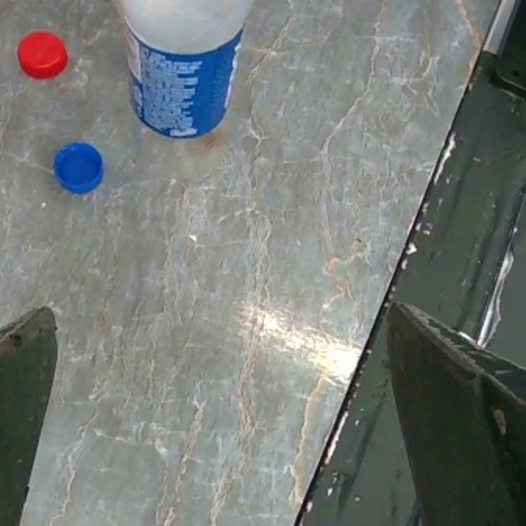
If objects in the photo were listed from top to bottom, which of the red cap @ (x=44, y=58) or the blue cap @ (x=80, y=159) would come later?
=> the blue cap
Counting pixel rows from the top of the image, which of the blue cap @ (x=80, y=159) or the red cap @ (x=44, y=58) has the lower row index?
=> the red cap
